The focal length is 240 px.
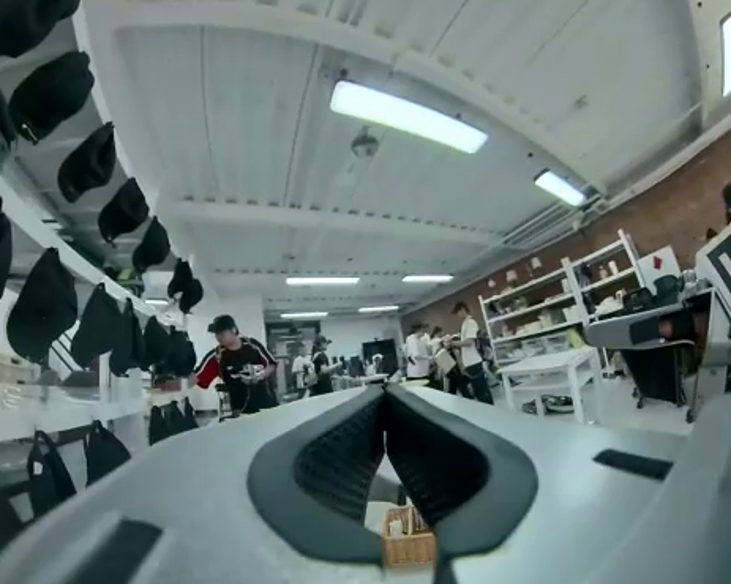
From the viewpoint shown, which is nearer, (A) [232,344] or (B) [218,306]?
(A) [232,344]

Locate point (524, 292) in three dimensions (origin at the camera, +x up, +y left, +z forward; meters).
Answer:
(-0.063, -2.955, 3.943)

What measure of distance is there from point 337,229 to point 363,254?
4.034ft

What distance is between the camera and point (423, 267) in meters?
4.836

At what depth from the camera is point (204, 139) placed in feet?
4.944

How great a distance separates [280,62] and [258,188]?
4.290 feet

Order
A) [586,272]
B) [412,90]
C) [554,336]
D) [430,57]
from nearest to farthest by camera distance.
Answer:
[430,57], [412,90], [586,272], [554,336]

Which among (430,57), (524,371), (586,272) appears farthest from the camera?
(586,272)

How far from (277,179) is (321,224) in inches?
29.42

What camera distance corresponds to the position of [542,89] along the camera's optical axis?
1.285 meters

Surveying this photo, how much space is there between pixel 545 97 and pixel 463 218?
205.8 cm

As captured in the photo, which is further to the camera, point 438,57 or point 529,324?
point 529,324

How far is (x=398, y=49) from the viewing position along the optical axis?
95.7 centimetres

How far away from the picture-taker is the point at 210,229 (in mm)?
2685

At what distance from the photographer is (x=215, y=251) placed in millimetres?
3224

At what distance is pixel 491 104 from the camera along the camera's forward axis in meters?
1.316

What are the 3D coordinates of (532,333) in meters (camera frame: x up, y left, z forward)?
(-0.785, -2.900, 3.649)

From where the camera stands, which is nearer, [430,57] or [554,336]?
[430,57]

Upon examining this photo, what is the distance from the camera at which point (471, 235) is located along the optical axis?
369.8cm

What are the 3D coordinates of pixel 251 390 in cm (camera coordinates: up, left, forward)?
(-85.2, 96.4, 189.0)

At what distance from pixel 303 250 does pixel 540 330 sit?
4.152 metres

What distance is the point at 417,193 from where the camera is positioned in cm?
262.6

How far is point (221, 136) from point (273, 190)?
785mm
